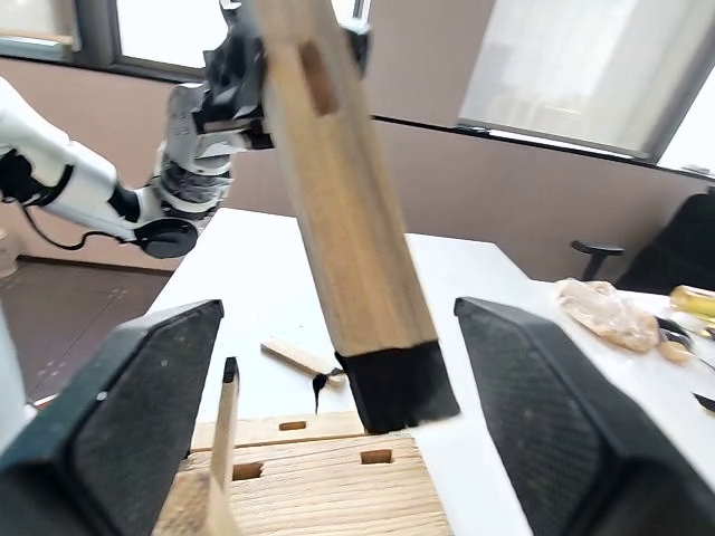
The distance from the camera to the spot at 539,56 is one hundred thirty-four centimetres.
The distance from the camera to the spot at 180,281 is fifty-nine centimetres.
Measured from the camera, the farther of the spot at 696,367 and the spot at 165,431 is the spot at 696,367.
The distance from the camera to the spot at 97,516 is five centimetres.
